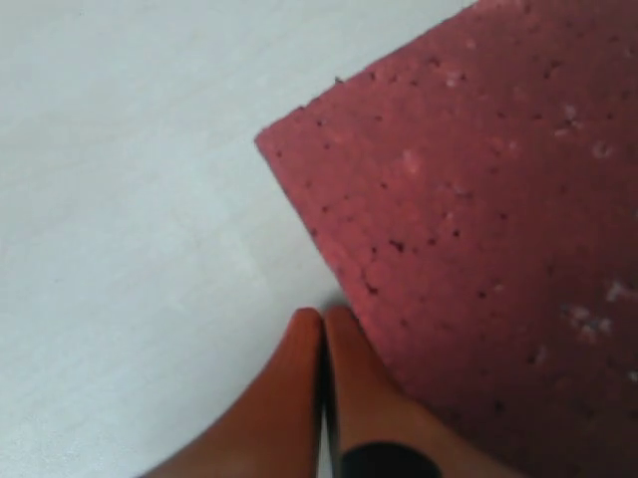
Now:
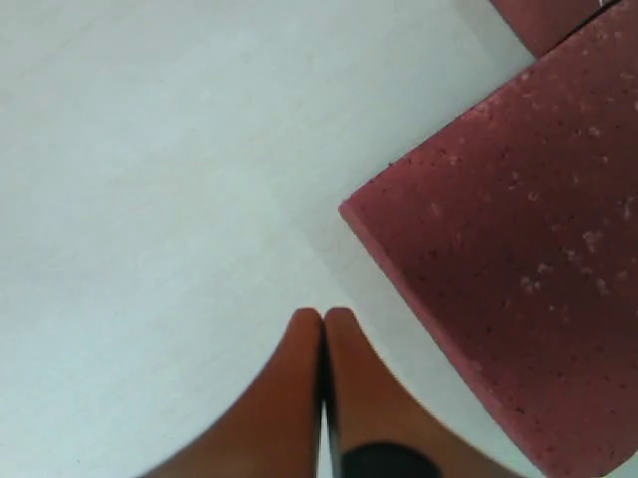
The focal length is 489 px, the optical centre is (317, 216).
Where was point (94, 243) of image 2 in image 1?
out of view
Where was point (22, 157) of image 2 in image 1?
out of view
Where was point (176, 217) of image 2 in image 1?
[60, 186]
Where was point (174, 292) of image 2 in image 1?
[40, 296]
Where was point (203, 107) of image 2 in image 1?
[121, 34]
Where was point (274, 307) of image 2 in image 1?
[184, 333]
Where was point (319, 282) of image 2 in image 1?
[258, 299]
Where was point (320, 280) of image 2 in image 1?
[260, 296]
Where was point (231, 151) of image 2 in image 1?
[151, 97]
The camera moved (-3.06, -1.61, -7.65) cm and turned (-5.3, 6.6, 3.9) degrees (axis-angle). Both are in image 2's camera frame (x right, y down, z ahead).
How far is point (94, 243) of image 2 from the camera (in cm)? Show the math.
Same point in image 1: out of view, so can't triangulate
Depth ≈ 20.6 cm
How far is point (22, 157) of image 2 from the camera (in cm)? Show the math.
Same point in image 1: out of view, so can't triangulate
Depth ≈ 20.8 cm
